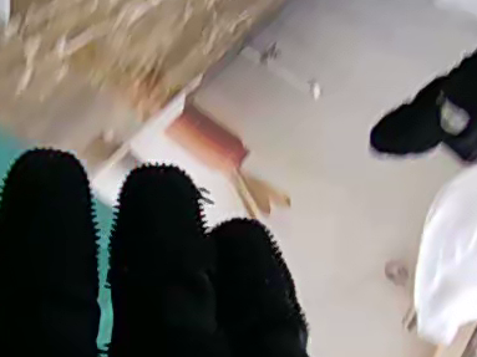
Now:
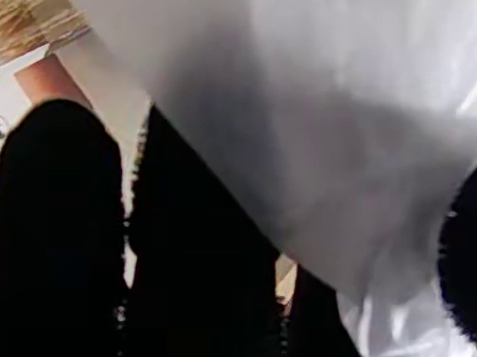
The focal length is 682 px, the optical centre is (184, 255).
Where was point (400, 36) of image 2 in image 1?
out of view
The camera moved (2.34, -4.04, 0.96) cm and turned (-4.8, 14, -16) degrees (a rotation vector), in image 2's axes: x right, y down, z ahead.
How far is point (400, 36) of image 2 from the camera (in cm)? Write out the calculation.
In image 1: out of view, so can't triangulate
Depth by eye ≈ 8.3 cm
